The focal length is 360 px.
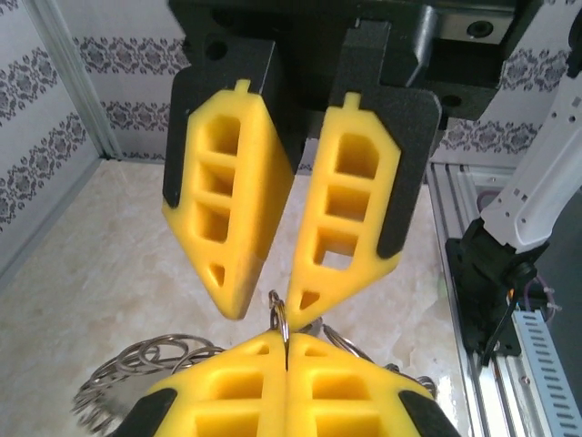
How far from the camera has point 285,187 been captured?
138 millimetres

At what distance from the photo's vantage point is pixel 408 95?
3.31 inches

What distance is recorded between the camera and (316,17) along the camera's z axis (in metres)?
0.09

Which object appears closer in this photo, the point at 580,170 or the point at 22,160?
the point at 580,170

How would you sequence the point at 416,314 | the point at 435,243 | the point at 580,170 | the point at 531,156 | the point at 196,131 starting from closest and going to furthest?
1. the point at 196,131
2. the point at 580,170
3. the point at 531,156
4. the point at 416,314
5. the point at 435,243

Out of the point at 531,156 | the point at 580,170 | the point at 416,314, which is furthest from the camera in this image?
the point at 416,314

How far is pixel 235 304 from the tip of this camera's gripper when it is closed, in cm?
2.1

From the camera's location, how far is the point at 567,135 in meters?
0.33

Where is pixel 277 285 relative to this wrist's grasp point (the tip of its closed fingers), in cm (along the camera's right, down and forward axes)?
(-1.2, 6.6, 47.0)

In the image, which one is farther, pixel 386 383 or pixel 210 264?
pixel 210 264

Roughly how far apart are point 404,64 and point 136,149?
0.87 meters

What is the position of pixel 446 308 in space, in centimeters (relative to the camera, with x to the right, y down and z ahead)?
(23.8, 12.8, 52.7)

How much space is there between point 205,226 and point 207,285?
0.02m

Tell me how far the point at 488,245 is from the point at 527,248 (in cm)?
4.2

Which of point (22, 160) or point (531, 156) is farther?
point (22, 160)

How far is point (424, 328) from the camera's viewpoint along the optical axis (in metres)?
0.51

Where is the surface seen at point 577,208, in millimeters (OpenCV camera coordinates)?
(538, -23, 649)

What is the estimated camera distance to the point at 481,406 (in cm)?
43.4

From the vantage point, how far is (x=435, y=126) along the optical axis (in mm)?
83

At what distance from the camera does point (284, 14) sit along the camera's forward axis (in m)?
0.09

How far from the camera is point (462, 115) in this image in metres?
0.12

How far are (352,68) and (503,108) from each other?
2.292 ft

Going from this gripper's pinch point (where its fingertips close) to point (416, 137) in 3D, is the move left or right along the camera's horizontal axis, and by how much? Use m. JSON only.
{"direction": "right", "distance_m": 0.030}

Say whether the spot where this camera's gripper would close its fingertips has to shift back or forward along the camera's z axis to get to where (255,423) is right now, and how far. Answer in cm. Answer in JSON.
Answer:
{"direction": "back", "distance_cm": 3.5}

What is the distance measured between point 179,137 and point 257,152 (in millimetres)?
23

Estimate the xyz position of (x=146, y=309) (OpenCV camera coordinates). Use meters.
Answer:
(-0.210, 0.133, 0.543)

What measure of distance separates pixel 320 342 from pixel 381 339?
455 millimetres
